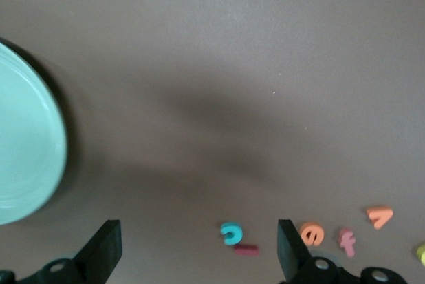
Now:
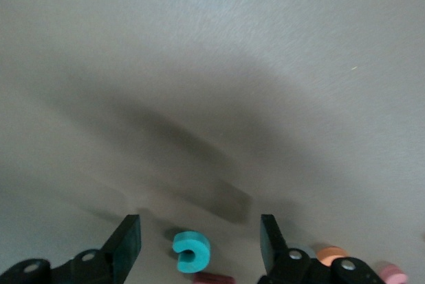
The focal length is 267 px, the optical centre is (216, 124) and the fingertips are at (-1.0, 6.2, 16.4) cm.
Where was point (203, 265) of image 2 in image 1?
[239, 239]
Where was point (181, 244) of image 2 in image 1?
[225, 229]
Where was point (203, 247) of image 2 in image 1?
[238, 229]
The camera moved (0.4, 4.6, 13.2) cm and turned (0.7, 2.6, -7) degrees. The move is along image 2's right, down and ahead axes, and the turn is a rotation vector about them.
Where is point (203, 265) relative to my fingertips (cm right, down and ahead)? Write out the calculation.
Match in image 1: (239, 239)
Lens distortion: small
With the camera's turn undone = (239, 239) rotated by (-0.7, -2.6, 7) degrees = (213, 244)
Parallax in y = 244 - 265 = -21 px
Pixels from centre = 244 - 124 = 120 px
Depth = (focal length * move down - pixels from centre * move ahead) / parallax = (267 * 4.6 - 120 * 13.2) / (-21) = (1228.2 - 1584) / (-21) = -355.8 / (-21) = 16.9 cm
Right of the camera = (x - centre x) * depth / focal length = (203 - 216) * 16.9 / 267 = -0.8 cm
Down from the camera = (y - centre y) * depth / focal length = (265 - 124) * 16.9 / 267 = 8.9 cm
From the fingertips = (right, down, depth) - fingertips = (-0.8, 8.9, 16.9) - (-1.0, 6.2, 16.4) = (0.2, 2.7, 0.5) cm
Would closing now pinch that exact spot? no
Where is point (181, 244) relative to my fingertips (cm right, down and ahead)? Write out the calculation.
Match in image 1: (225, 229)
Lens distortion: small
With the camera's turn undone = (225, 229) rotated by (-0.7, -2.6, 7) degrees = (200, 232)
Parallax in x = 200 - 181 = 19 px
Pixels from centre = 200 - 216 = -16 px
Depth = (focal length * move right - pixels from centre * move ahead) / parallax = (267 * 0.4 - (-16) * 13.2) / 19 = (106.8 - (-211.2)) / 19 = 318 / 19 = 16.7 cm
Right of the camera = (x - centre x) * depth / focal length = (181 - 216) * 16.7 / 267 = -2.2 cm
Down from the camera = (y - centre y) * depth / focal length = (244 - 124) * 16.7 / 267 = 7.5 cm
From the fingertips = (right, down, depth) - fingertips = (-2.2, 7.5, 16.7) - (-1.0, 6.2, 16.4) = (-1.2, 1.3, 0.3) cm
Would closing now pinch that exact spot? maybe
